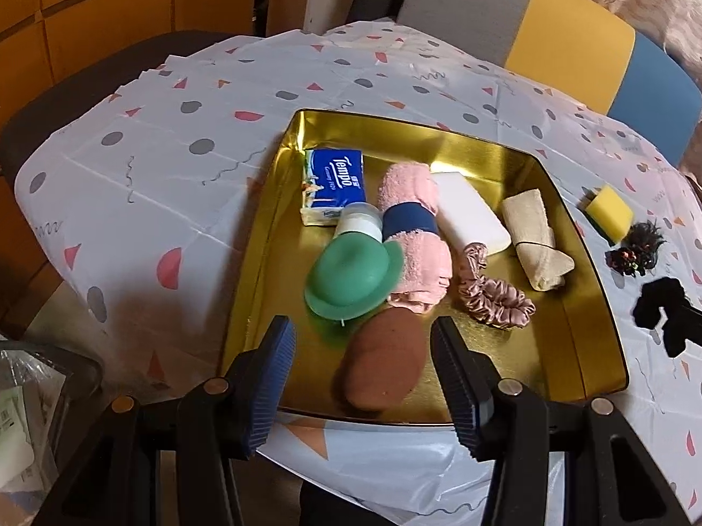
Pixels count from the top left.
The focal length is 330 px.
If pixel rows were numbered from the bottom of the photo upward, which of the white sponge located at (468, 211) or the pink scrunchie would sit on a higher-numbered row?
A: the white sponge B: the pink scrunchie
=> A
If objects in the photo were listed from top to bottom, which of the yellow sponge located at (610, 214) or the pink scrunchie would come later?
A: the pink scrunchie B: the yellow sponge
=> A
If a tool sweeps the yellow sponge located at (610, 214) leftward in the camera image, does the yellow sponge located at (610, 214) get closer to the pink scrunchie?
A: yes B: no
=> A
Placing a thin print of this photo face down on a lightbox and looking down through the paper, which side would the white sponge located at (468, 211) appear on: right or left?
A: right B: left
=> B
If the blue tissue pack should be pushed toward the pink scrunchie, do the fingers go on its right or left side in the camera image?
A: right B: left
=> B
From the camera's view, which of left or right makes the statement 'the yellow sponge located at (610, 214) lies to the ___ of the white sponge located at (468, 211)' true?
A: right B: left
=> A
